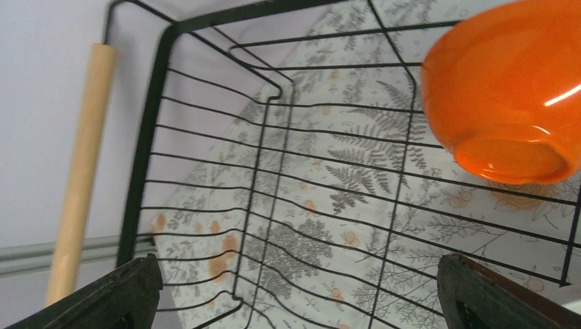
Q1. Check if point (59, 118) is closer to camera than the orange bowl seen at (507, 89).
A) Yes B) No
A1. B

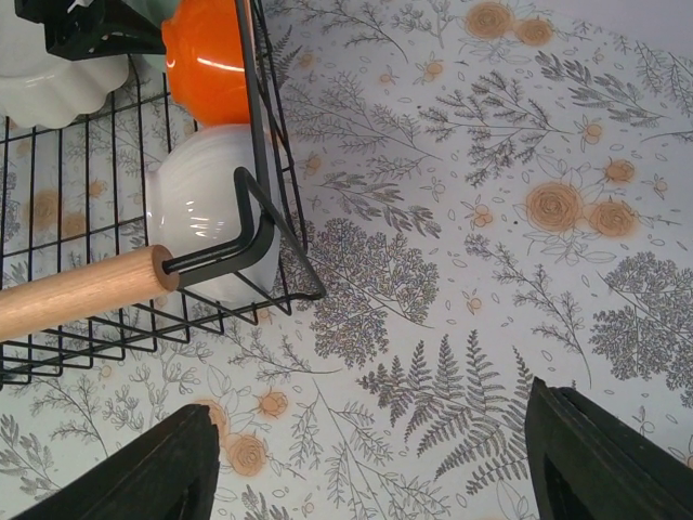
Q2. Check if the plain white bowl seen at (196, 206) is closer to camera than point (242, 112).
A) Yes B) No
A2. A

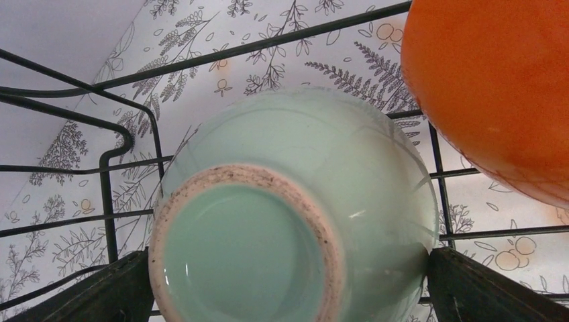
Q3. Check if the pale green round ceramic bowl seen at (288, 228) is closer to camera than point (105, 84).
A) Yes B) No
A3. A

